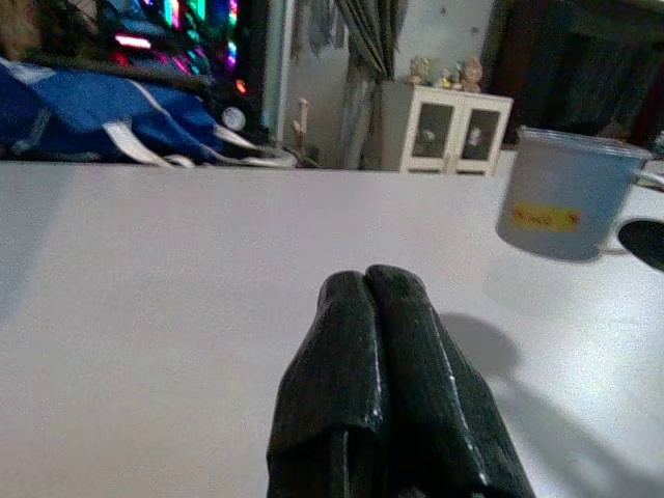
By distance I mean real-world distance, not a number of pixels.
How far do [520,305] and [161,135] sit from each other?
609mm

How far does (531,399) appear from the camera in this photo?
255mm

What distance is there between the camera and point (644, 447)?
9.13 inches

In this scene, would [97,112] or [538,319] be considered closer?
[538,319]

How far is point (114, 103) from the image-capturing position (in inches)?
25.78

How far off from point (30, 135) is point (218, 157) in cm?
27.7

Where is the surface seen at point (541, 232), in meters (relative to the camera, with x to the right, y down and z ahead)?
(0.124, -0.009, 0.255)

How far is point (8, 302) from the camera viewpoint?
0.876 feet

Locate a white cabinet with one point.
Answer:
[445,130]

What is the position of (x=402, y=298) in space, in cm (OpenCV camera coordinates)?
(1.2, 0.9, 7.9)

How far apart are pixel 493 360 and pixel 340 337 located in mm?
248

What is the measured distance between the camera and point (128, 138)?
0.65 metres

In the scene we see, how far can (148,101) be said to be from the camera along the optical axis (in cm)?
69.3

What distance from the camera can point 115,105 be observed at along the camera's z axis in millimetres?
655

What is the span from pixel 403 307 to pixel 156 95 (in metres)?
0.76

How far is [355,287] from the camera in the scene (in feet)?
0.28

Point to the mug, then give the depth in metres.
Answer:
(566,196), 0.243 metres

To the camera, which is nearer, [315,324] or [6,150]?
[315,324]

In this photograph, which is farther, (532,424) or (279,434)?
(532,424)
